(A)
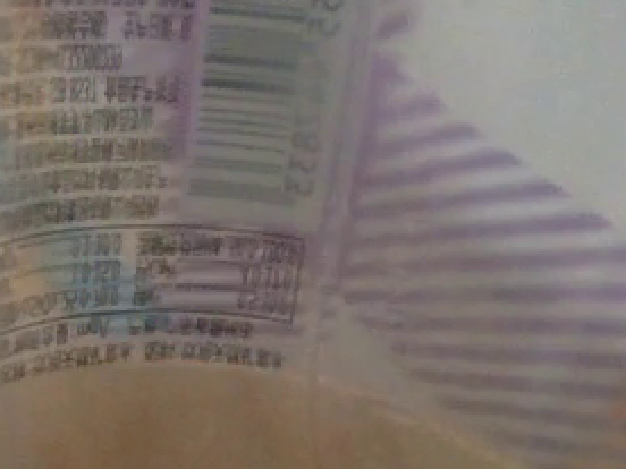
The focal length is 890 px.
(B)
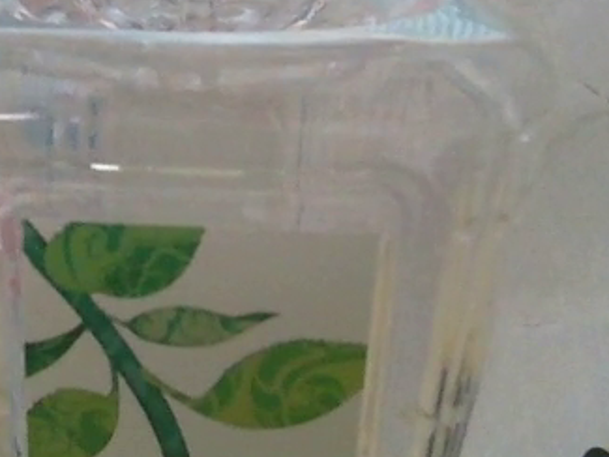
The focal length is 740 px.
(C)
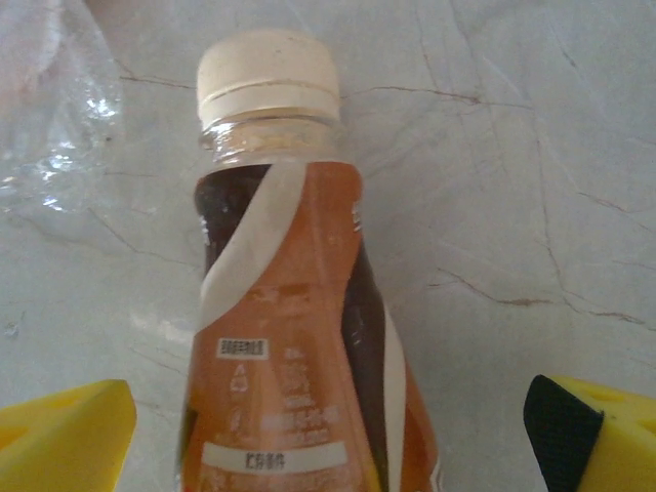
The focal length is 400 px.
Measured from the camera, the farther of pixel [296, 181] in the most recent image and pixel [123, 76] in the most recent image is pixel [123, 76] in the most recent image.
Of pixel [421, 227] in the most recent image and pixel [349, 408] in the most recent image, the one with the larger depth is pixel [421, 227] in the most recent image.
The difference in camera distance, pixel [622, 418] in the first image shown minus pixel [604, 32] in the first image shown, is 3.3 centimeters.
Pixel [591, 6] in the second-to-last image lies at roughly 38.0 centimeters from the camera.
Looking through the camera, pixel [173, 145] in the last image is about 11.7 centimeters away.
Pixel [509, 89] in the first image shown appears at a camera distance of 21.8 centimeters.
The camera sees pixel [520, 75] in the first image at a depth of 21.5 centimeters.
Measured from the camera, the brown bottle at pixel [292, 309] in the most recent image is 7.0 centimeters away.
